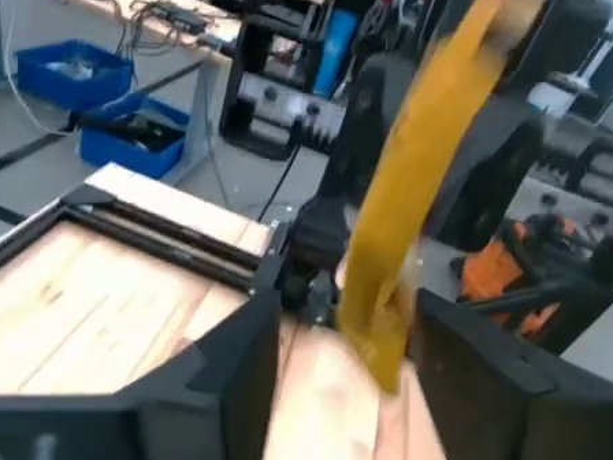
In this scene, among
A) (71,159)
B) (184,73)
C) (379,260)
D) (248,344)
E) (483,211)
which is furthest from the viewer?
(184,73)

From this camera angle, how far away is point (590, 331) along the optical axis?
258.7 cm

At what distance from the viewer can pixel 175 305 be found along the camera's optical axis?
61.4cm

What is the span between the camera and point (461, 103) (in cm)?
9.0

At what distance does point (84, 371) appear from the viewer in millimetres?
495

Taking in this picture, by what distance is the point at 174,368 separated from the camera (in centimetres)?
6.6

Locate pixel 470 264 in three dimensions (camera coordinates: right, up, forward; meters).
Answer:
(0.856, -0.183, 2.317)

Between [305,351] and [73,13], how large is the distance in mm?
3942

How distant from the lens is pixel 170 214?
0.758 meters

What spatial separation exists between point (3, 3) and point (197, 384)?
305.9 cm

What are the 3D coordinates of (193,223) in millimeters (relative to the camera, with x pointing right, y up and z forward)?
(-194, 10, 759)

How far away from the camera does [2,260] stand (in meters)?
0.568

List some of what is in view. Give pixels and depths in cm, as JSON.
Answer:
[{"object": "yellow sachet", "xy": [419, 201], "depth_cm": 9.6}]

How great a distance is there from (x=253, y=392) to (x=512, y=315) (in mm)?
598

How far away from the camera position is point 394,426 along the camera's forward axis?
0.577 metres

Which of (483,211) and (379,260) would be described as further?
(483,211)

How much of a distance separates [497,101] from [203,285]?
22.18 inches

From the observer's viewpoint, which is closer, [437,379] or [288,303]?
[437,379]
